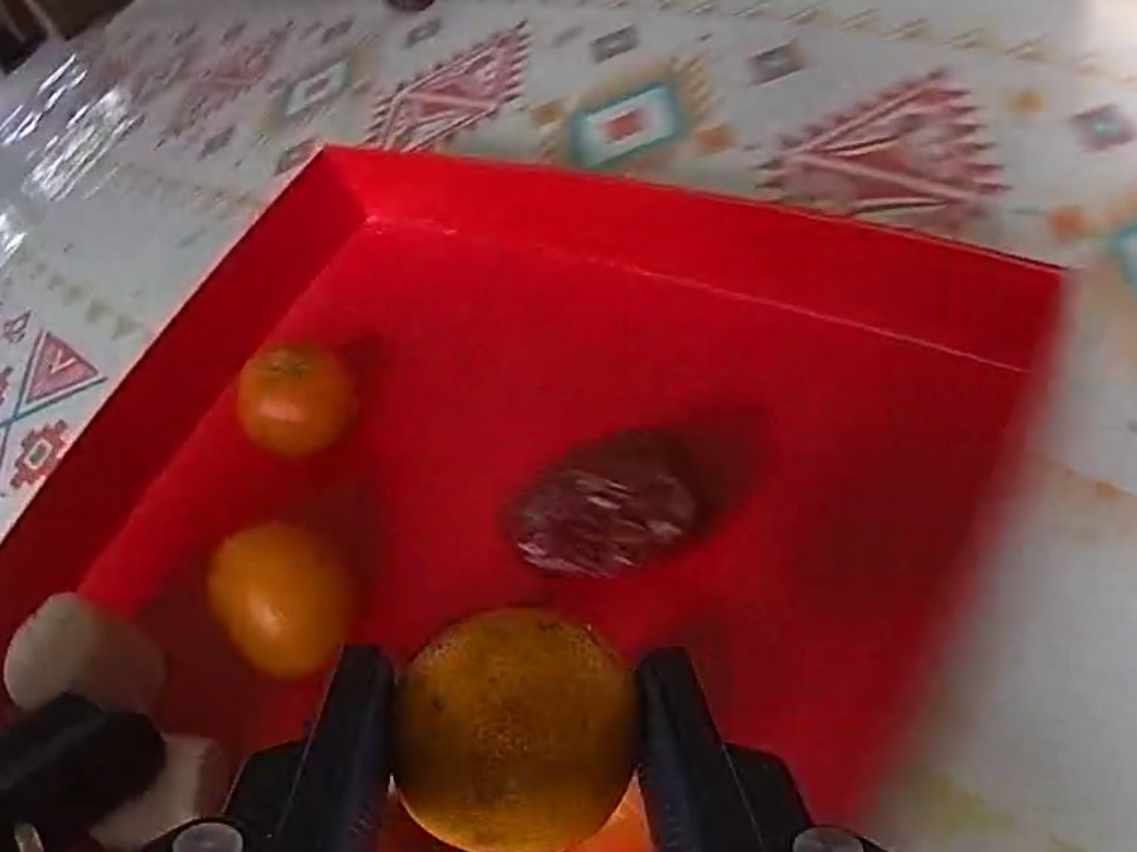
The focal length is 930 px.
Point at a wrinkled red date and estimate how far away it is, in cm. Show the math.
Location: (613, 503)
Opposite edges: (513, 542), (687, 477)
Apparent size = sqrt((687 - 513)^2 + (542 - 477)^2) = 186 px
Actual size: about 3.9 cm
Distance from the camera = focal length * actual size / apparent size = 930 * 3.9 / 186 = 19.5 cm
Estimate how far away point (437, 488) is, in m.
0.233
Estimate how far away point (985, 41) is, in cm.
25.4
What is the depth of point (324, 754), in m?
0.096
